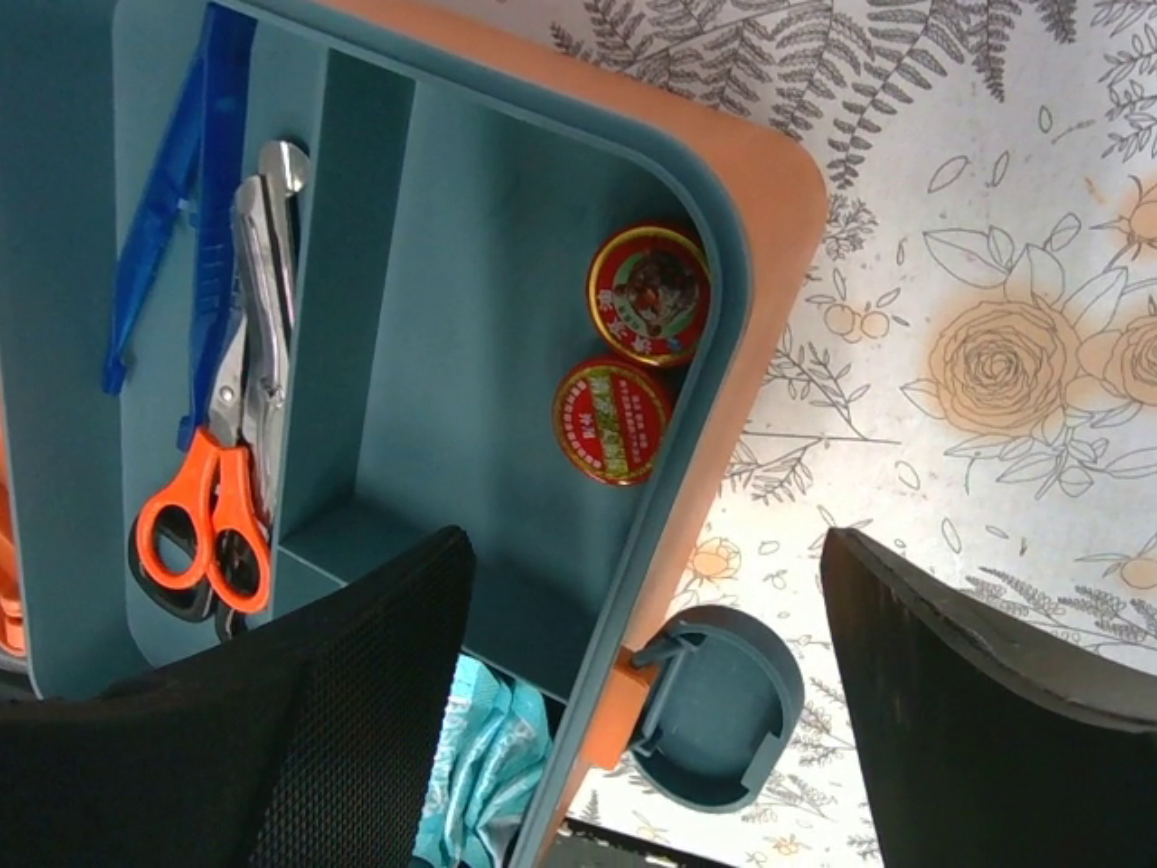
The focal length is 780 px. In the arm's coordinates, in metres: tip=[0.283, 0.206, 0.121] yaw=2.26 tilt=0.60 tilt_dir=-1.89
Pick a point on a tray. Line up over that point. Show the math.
Tray: pixel (498, 152)
Going straight down, the gripper lands at: (646, 539)
Offset right in the image ≈ -0.033 m
Offset up in the image ≈ 0.069 m
Image right, in the arm's axes = (cos(yaw), sin(yaw)) = (cos(2.26), sin(2.26)) = (-0.636, 0.772)
Image up, in the arm's axes = (-sin(yaw), cos(yaw)) = (-0.772, -0.636)
Move = offset right × image right + offset up × image up = -0.033 × (-0.636, 0.772) + 0.069 × (-0.772, -0.636) = (-0.032, -0.069) m
New position = tip + move = (0.283, 0.206) + (-0.032, -0.069) = (0.251, 0.137) m
Length of the move = √((-0.032)² + (-0.069)²) = 0.076 m
Lined up already (within 0.02 m)? 0.076 ≥ 0.02, so no
